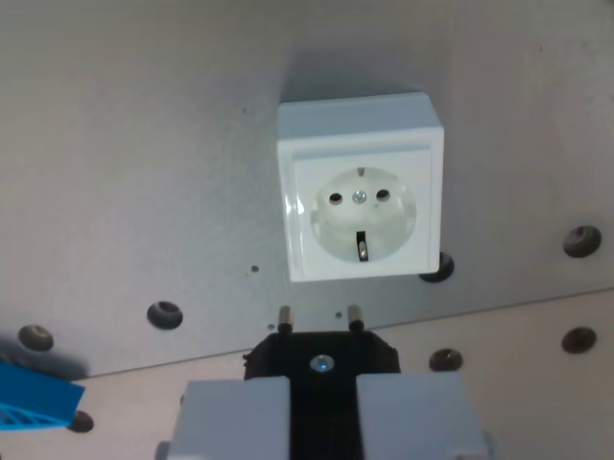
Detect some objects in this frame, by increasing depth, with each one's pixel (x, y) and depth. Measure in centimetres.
white power socket: [361, 178]; 22.6 cm
blue plastic part: [29, 400]; 29.4 cm

